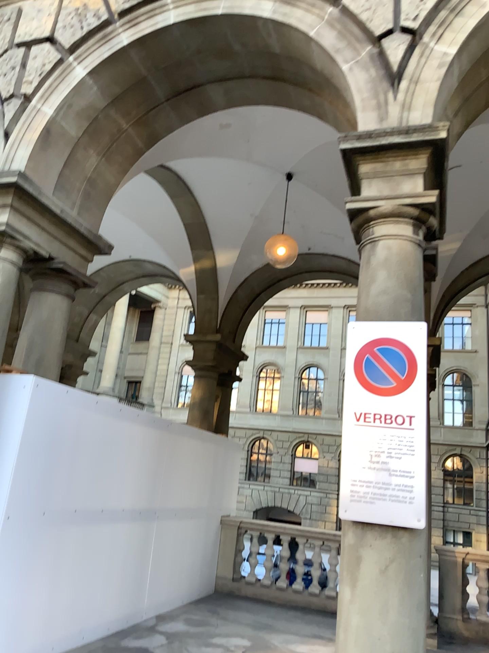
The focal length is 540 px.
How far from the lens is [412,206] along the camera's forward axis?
3.08 meters

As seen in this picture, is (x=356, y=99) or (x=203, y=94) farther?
(x=203, y=94)

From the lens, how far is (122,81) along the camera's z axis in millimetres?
4523

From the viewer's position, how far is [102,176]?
500 cm

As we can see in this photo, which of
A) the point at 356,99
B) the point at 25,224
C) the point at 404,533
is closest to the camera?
the point at 404,533

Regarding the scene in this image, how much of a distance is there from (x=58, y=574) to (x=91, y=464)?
903 mm

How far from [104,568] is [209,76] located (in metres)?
4.49

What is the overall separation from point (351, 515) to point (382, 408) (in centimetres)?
55

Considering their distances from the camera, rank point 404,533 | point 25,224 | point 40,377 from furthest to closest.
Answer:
point 40,377, point 25,224, point 404,533

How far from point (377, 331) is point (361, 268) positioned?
0.49 meters

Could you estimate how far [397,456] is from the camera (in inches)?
104

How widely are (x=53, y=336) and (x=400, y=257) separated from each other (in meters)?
3.06

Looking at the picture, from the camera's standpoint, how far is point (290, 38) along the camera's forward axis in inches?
156

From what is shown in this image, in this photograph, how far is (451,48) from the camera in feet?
10.8

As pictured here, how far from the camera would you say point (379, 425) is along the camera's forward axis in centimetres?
272

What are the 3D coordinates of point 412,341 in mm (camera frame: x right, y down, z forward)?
(869, 114, 2775)

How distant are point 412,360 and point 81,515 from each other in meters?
3.33

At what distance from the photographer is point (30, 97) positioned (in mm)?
4402

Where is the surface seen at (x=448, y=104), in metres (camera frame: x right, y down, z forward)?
(1.44, -1.51, 3.79)

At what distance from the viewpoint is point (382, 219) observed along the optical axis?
3.13 m

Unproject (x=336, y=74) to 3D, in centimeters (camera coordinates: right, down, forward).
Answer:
(62, -165, 363)

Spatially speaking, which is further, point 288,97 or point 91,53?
point 288,97
